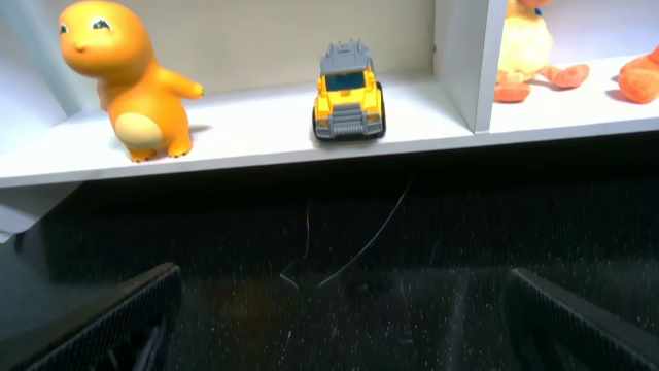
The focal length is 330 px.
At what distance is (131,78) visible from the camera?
0.282 metres

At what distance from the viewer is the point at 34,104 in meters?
0.445

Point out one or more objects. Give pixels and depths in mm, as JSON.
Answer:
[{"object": "yellow-and-grey toy truck", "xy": [348, 93], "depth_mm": 269}]

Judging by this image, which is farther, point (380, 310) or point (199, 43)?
point (199, 43)

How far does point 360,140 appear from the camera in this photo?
29.2 centimetres

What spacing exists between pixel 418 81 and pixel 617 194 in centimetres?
23.7

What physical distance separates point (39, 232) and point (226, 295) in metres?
0.306

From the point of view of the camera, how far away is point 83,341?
64mm

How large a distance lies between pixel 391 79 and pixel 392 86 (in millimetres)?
27

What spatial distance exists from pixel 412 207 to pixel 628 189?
0.218 m

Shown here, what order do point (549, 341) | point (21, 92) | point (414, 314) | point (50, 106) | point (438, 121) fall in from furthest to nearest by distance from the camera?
point (50, 106) → point (21, 92) → point (438, 121) → point (414, 314) → point (549, 341)

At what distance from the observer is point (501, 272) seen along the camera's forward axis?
0.907ft

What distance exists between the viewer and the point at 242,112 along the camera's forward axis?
0.397m

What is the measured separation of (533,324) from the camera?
0.081 metres

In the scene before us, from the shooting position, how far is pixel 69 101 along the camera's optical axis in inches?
19.51

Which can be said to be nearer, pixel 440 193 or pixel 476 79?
pixel 476 79

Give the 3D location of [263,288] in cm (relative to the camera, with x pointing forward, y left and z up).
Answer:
(29.7, 5.3, -9.0)

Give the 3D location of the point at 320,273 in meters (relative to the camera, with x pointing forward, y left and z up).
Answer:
(0.302, 0.001, -0.079)
